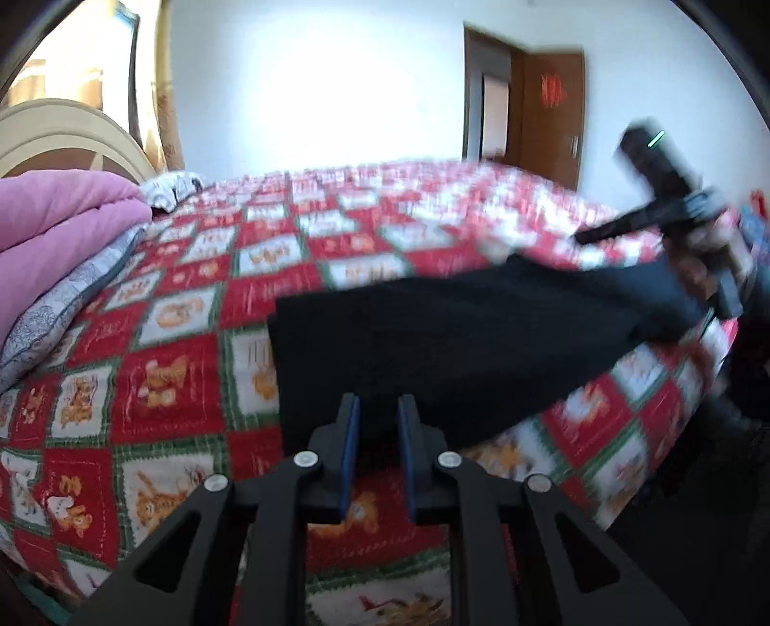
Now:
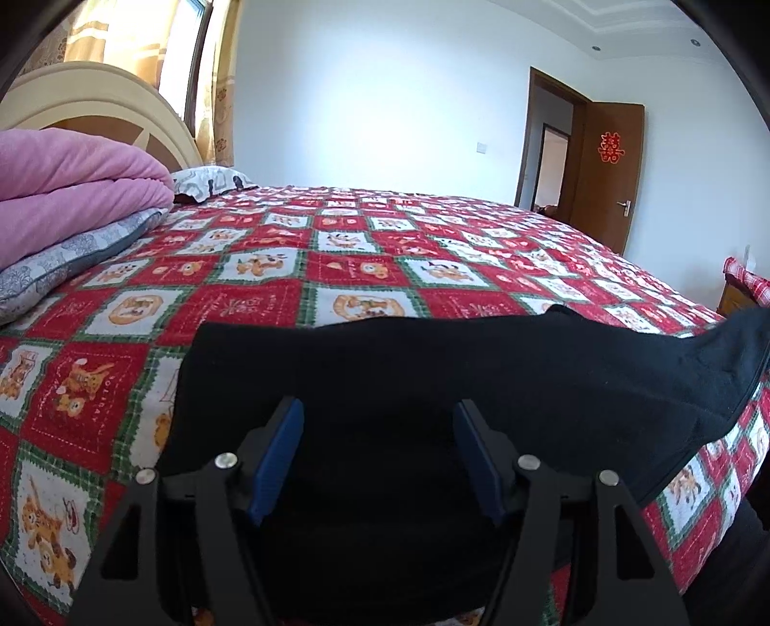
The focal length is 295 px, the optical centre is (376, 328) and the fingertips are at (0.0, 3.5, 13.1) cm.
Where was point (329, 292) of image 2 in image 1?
[337, 267]
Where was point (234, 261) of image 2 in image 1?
[246, 256]
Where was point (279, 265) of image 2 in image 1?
[287, 251]
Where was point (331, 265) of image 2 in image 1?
[328, 245]
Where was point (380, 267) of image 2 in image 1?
[366, 240]
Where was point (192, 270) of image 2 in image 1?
[212, 271]
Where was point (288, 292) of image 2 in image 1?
[308, 271]
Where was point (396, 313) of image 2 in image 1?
[391, 276]
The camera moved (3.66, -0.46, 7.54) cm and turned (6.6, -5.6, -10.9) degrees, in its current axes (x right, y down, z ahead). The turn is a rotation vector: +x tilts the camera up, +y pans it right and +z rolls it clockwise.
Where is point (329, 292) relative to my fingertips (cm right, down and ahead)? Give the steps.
Same point in image 1: (337, 267)
Lens distortion: small
Without the rotation = (337, 267) rotated by (-6.6, 5.6, 10.9) degrees = (375, 298)
Shift in x = 375 - 329 = 46 px
Pixels from centre = 375 - 376 = -1 px
Depth = (focal length * move right - pixels from centre * move ahead) / shift = (295 * 3.66 - (-1) * 7.54) / 46 = (1079.7 - (-7.54)) / 46 = 1087.24 / 46 = 23.6 cm
Right of the camera = (x - centre x) * depth / focal length = (329 - 376) * 23.6 / 295 = -3.8 cm
Down from the camera = (y - centre y) * depth / focal length = (292 - 328) * 23.6 / 295 = -2.9 cm
From the fingertips = (right, down, depth) - fingertips = (-3.8, -2.9, 23.6) - (0.0, 3.5, 13.1) = (-3.8, -6.4, 10.5) cm
Between the fingers? no
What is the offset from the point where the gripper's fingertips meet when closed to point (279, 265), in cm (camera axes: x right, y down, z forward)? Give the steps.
Same point in image 1: (287, 251)
Lens distortion: small
Without the rotation = (287, 251) rotated by (-6.6, 5.6, 10.9) degrees = (331, 276)
Shift in x = 331 - 279 = 52 px
Pixels from centre = 331 - 376 = -45 px
Depth = (focal length * move right - pixels from centre * move ahead) / shift = (295 * 3.66 - (-45) * 7.54) / 52 = (1079.7 - (-339.3)) / 52 = 1419 / 52 = 27.3 cm
Right of the camera ~ -9.4 cm
Down from the camera ~ -6.2 cm
From the fingertips = (right, down, depth) - fingertips = (-9.4, -6.2, 27.3) - (0.0, 3.5, 13.1) = (-9.4, -9.7, 14.2) cm
Between the fingers? no
